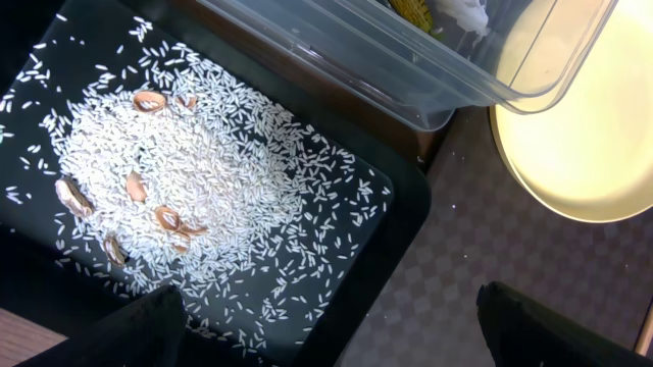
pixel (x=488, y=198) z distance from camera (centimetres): 25.8
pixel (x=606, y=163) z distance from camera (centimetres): 26.9
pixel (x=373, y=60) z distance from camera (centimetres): 18.7
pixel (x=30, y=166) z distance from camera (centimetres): 20.8
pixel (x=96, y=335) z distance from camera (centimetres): 6.3
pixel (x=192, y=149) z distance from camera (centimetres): 22.1
